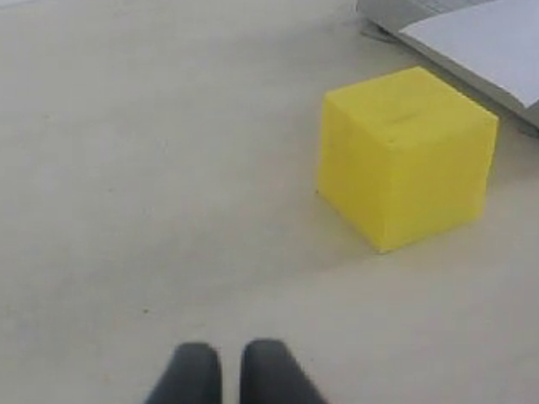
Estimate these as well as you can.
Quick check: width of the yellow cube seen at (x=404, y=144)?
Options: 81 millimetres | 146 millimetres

81 millimetres

